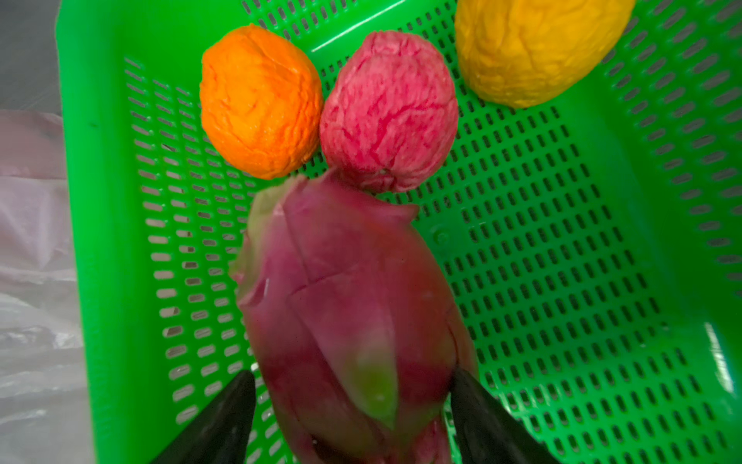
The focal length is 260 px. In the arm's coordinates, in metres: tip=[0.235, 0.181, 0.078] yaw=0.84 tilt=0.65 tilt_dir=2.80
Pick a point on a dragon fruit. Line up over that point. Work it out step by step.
Dragon fruit: pixel (345, 306)
Going straight down, the gripper lands at: (360, 381)
Offset right in the image ≈ 0.003 m
Offset up in the image ≈ 0.028 m
Image right, in the arm's axes = (cos(yaw), sin(yaw)) = (cos(0.84), sin(0.84)) = (0.667, 0.745)
Image up, in the arm's axes = (-sin(yaw), cos(yaw)) = (-0.745, 0.667)
Move = offset right × image right + offset up × image up = 0.003 × (0.667, 0.745) + 0.028 × (-0.745, 0.667) = (-0.019, 0.021) m
Target = tip + move = (0.235, 0.181) + (-0.019, 0.021) = (0.216, 0.202) m
Length of the move = √((-0.019)² + 0.021²) = 0.028 m
Lined up to begin with (within 0.02 m)? 0.028 ≥ 0.02, so no
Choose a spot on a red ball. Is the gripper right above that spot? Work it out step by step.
Red ball: pixel (389, 108)
Going straight down, the gripper lands at: (360, 381)
Offset right in the image ≈ 0.011 m
Offset up in the image ≈ 0.102 m
Image right, in the arm's axes = (cos(yaw), sin(yaw)) = (cos(0.84), sin(0.84)) = (0.667, 0.745)
Image up, in the arm's axes = (-sin(yaw), cos(yaw)) = (-0.745, 0.667)
Move = offset right × image right + offset up × image up = 0.011 × (0.667, 0.745) + 0.102 × (-0.745, 0.667) = (-0.069, 0.076) m
Target = tip + move = (0.235, 0.181) + (-0.069, 0.076) = (0.166, 0.257) m
Length of the move = √((-0.069)² + 0.076²) = 0.103 m
Lined up (within 0.02 m)? 0.103 ≥ 0.02, so no
